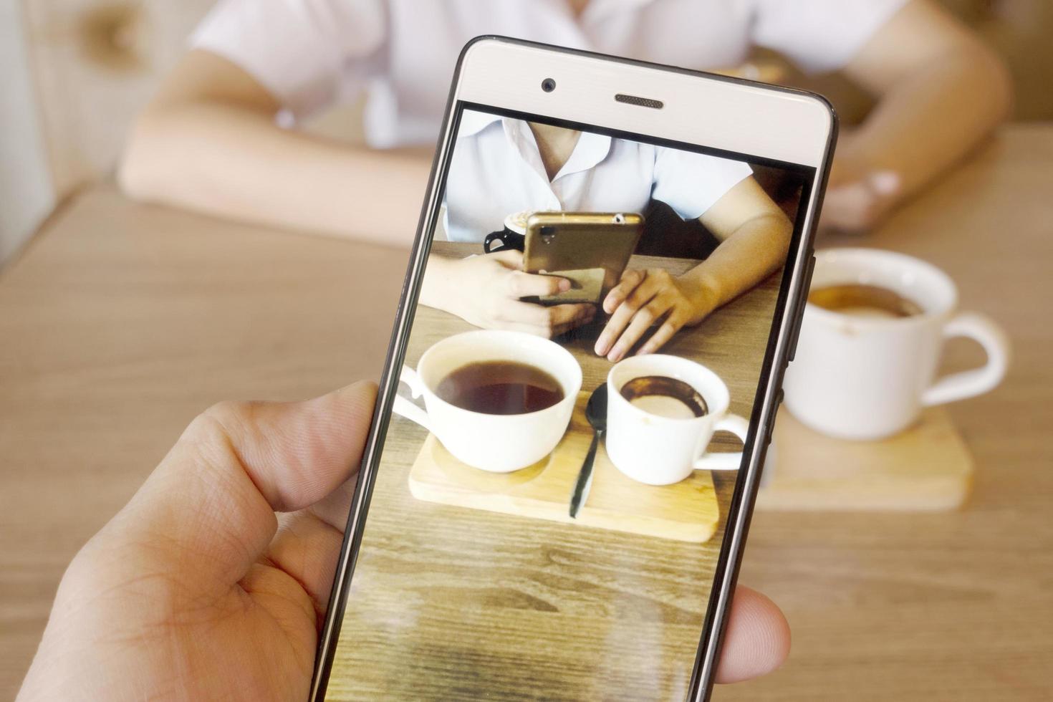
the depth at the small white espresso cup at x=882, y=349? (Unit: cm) It's roughly 47.4 cm from the lens.
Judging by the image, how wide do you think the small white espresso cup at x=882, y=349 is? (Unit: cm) Probably around 8.5 cm.
